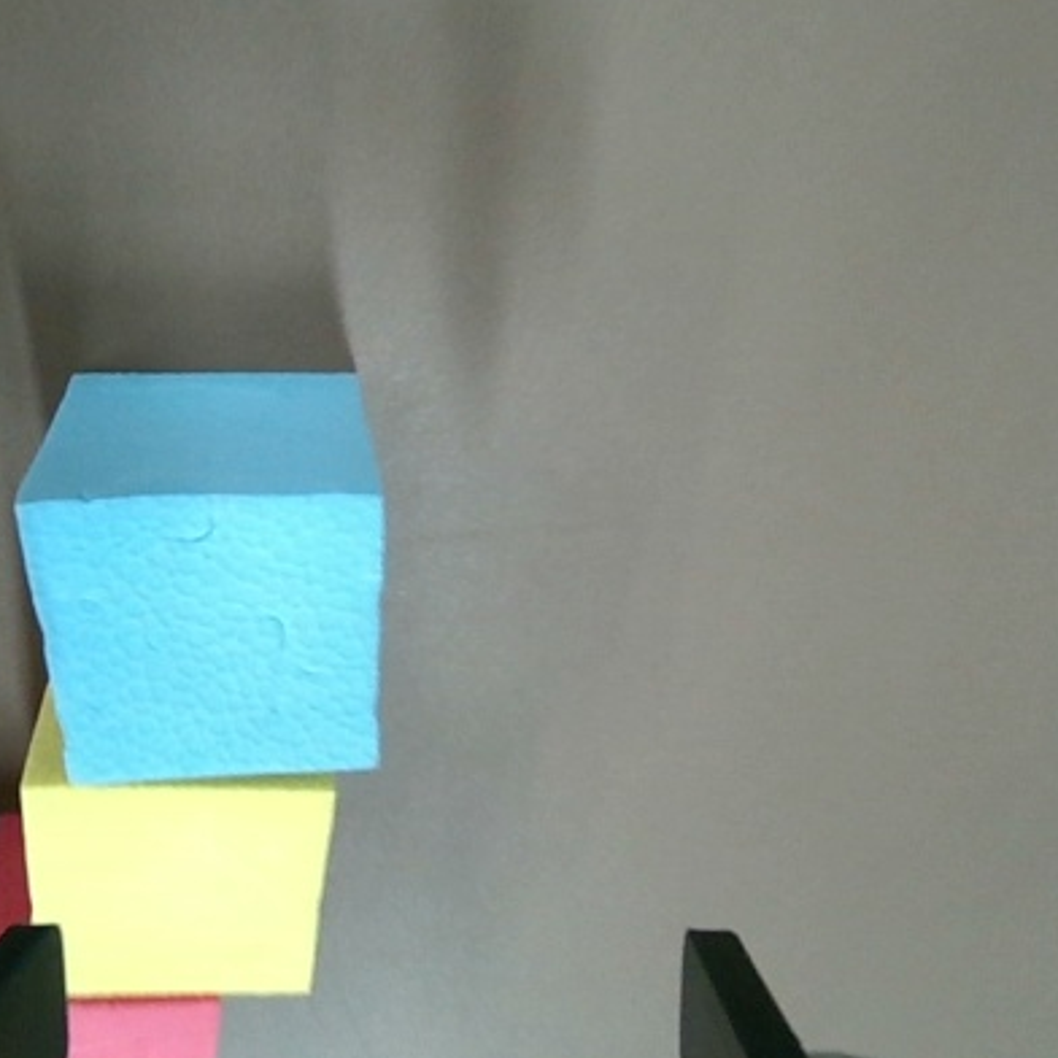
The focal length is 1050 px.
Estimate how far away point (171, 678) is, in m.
0.18
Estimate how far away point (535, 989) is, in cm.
34.5
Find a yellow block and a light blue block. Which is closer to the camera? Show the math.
Yellow block: at (182, 889), depth: about 21.6 cm
Light blue block: at (201, 511), depth: about 16.7 cm
Comparison: 16.7 < 21.6
Answer: light blue block
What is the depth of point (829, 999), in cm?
37.2
